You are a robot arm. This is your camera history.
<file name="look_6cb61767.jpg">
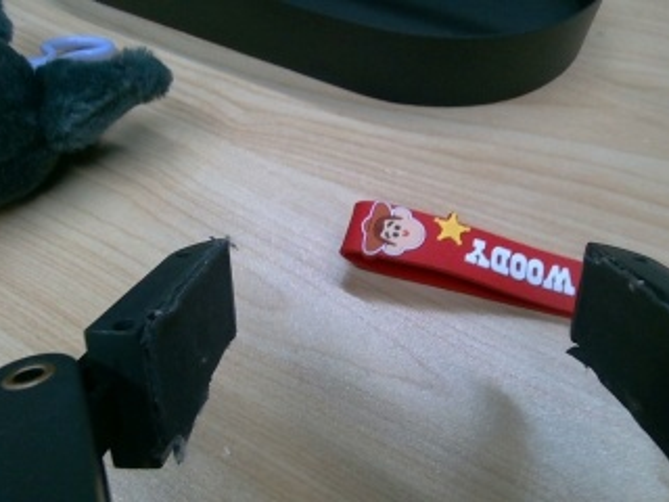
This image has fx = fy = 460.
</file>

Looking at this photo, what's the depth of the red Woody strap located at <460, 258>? 12.2 cm
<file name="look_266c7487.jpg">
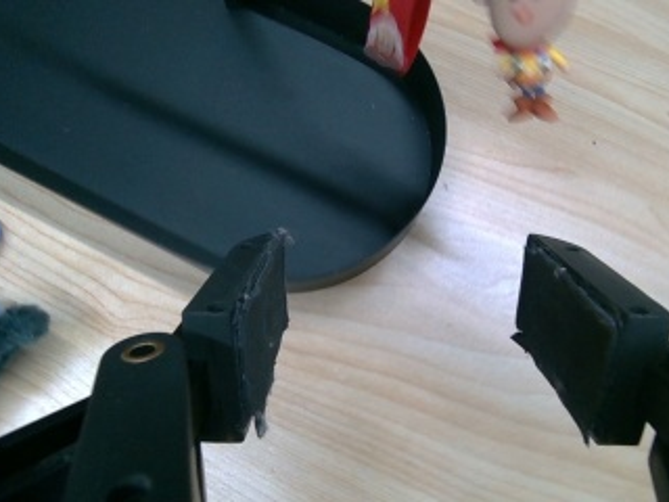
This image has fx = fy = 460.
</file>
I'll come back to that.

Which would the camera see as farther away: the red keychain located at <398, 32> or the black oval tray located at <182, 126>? the black oval tray
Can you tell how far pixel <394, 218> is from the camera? 22.8 cm
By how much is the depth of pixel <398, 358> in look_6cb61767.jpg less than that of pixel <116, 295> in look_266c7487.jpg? 10.0 cm
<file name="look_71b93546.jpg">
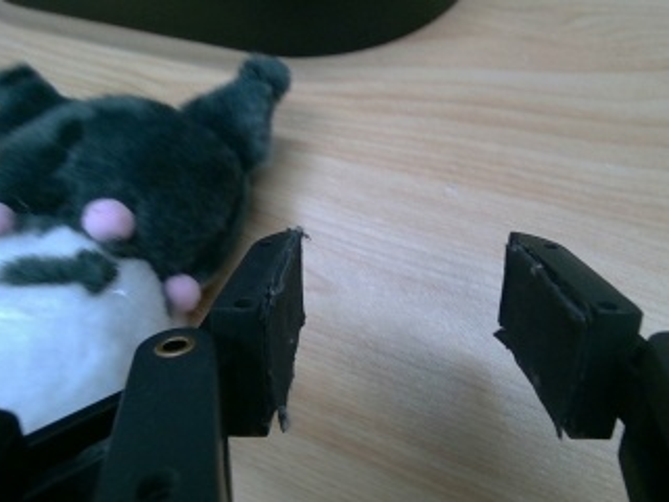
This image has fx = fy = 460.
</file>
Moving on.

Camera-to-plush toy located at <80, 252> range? 10.1 cm
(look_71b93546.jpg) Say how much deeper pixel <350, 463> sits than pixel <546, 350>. 3.3 cm
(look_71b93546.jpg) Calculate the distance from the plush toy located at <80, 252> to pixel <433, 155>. 11.3 cm
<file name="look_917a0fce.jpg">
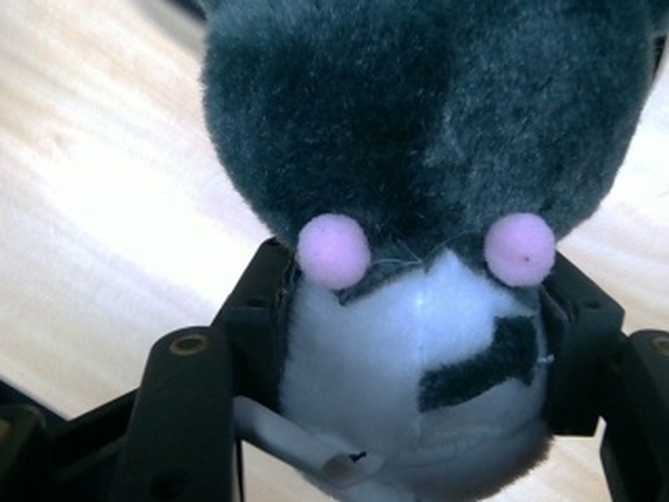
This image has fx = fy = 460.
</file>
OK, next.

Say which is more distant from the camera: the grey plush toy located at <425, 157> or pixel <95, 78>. pixel <95, 78>
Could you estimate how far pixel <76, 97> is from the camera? 25.6 cm
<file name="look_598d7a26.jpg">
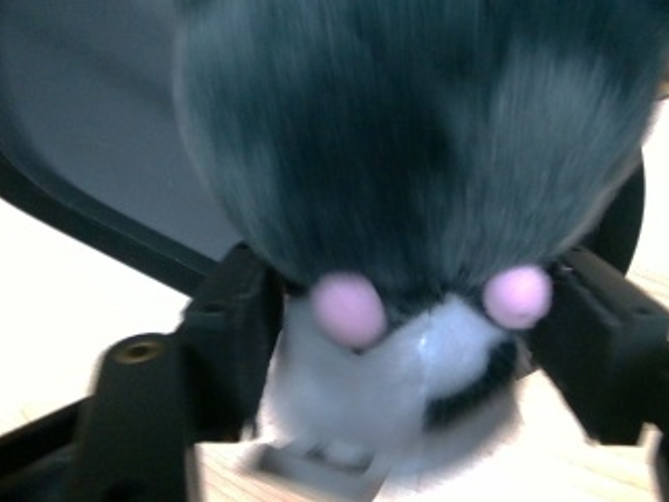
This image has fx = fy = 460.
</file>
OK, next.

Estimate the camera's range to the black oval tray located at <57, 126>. 20.7 cm
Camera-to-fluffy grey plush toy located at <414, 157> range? 6.9 cm
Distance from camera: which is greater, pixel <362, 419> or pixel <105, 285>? pixel <105, 285>
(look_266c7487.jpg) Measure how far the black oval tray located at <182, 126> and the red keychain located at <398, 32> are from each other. 12.2 cm
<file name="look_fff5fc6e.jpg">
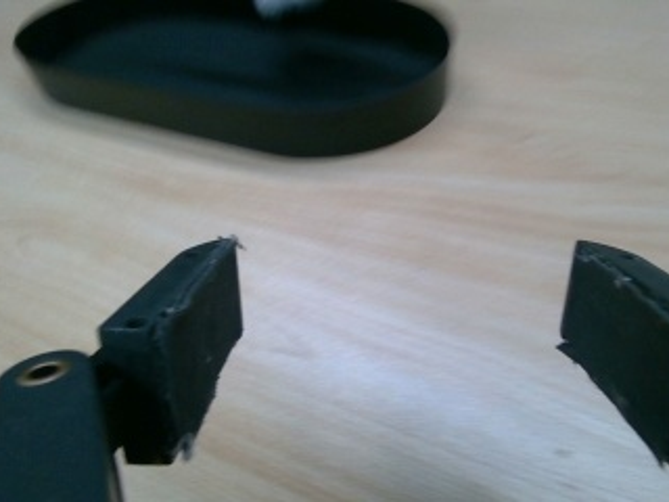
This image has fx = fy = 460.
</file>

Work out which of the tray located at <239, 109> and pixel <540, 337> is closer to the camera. pixel <540, 337>
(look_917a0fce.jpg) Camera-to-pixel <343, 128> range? 6.8 cm
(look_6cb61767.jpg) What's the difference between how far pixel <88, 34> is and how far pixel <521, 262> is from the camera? 8.7 cm
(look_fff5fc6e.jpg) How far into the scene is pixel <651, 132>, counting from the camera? 22.2 cm
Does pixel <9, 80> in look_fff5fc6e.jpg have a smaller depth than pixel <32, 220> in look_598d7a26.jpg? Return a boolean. false
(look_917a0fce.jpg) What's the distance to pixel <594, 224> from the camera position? 23.1 cm
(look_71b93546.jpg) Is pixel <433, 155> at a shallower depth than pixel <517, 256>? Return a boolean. false
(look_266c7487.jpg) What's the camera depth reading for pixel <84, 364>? 21.3 cm
